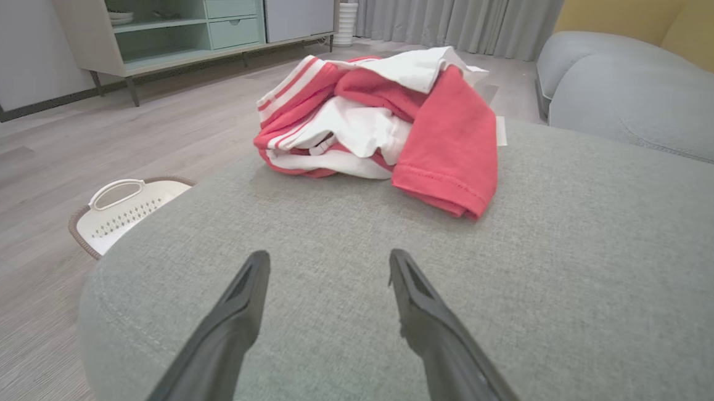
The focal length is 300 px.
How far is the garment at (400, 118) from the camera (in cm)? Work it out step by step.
Real size ≈ 18.3 cm
Opposite edges: (276, 87), (495, 142)
Apparent size = sqrt((495 - 276)^2 + (142 - 87)^2) = 226 px
Distance = focal length * real size / apparent size = 300 * 18.3 / 226 = 24.3 cm
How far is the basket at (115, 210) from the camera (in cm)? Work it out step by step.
Real size ≈ 20.9 cm
Opposite edges: (77, 241), (160, 176)
Apparent size = sqrt((160 - 77)^2 + (241 - 176)^2) = 105 px
Distance = focal length * real size / apparent size = 300 * 20.9 / 105 = 59.7 cm
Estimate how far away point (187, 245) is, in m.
0.205
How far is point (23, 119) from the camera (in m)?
1.294
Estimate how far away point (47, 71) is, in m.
1.328
